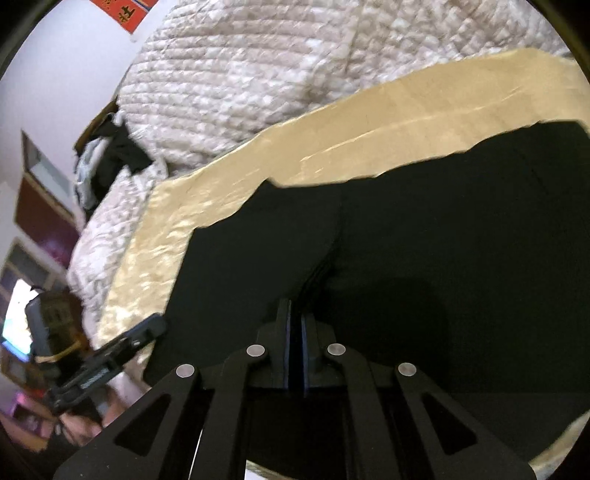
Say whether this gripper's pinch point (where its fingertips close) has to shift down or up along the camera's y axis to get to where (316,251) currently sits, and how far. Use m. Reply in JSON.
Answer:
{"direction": "up", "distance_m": 0.034}

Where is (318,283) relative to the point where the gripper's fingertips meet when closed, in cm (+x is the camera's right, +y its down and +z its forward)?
(1.4, -1.6, 0.2)

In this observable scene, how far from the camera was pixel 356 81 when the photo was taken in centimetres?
33.4

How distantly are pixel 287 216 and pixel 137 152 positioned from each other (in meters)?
0.635

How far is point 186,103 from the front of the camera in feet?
1.423

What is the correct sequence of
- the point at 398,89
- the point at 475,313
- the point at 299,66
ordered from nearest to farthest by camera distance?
the point at 475,313 → the point at 398,89 → the point at 299,66

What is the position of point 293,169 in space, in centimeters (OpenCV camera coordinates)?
(0.0, -9.2, 25.8)

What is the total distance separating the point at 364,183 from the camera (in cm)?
15.9

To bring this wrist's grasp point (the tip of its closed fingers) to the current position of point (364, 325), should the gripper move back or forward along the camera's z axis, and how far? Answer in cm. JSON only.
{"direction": "back", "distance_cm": 2.2}

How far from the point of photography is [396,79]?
0.855 ft

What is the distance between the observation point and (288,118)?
1.352ft

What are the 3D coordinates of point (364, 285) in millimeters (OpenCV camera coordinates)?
(38, 20, 118)

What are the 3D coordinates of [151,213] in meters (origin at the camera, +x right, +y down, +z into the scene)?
(-0.367, -0.088, 0.497)

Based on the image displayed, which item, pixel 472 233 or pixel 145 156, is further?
pixel 145 156

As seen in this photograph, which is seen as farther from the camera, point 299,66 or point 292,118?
point 292,118

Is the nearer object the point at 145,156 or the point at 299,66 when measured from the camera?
the point at 299,66

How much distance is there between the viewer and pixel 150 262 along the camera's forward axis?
0.377m

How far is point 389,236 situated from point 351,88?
1.241ft

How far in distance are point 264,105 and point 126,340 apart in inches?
18.27

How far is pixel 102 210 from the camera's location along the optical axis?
0.445 metres

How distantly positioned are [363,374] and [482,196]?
111 millimetres

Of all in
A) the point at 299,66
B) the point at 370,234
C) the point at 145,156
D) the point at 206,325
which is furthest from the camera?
the point at 145,156

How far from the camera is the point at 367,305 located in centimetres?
11.2

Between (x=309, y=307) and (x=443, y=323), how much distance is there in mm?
72

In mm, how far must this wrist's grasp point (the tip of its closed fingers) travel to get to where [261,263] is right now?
53

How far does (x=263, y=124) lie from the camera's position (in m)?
0.436

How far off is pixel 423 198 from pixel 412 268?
0.154ft
